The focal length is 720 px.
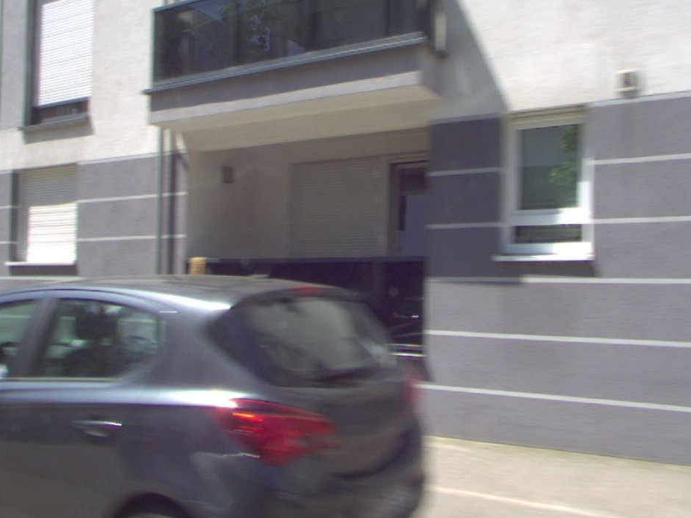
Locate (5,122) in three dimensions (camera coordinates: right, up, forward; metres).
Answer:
(-5.06, 1.96, 10.61)

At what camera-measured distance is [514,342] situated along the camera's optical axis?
6.72 m

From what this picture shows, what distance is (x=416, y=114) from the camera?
732cm

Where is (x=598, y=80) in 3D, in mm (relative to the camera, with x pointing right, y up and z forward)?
(2231, 1519, 6521)

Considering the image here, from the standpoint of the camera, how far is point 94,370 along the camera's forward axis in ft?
11.8

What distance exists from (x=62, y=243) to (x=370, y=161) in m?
4.49

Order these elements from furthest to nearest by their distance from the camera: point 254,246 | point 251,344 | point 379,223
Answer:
point 254,246, point 379,223, point 251,344

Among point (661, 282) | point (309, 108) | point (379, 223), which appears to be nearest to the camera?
point (661, 282)

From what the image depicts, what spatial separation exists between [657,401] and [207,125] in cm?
552

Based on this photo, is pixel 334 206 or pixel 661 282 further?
pixel 334 206

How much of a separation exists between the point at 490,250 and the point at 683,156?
179cm

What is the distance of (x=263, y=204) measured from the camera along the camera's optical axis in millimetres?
9950

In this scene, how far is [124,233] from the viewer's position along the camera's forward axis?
928 centimetres

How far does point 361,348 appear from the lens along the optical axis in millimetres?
3860

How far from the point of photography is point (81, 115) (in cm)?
1004

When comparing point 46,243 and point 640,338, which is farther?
point 46,243

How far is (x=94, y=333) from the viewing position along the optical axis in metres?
3.54

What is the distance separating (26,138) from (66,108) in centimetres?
77

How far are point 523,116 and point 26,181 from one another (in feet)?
24.1

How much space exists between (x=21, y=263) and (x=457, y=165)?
659 centimetres

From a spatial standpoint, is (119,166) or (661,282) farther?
(119,166)

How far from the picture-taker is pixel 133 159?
9207 mm

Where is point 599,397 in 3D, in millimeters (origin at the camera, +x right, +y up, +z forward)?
(2185, -1149, 6347)
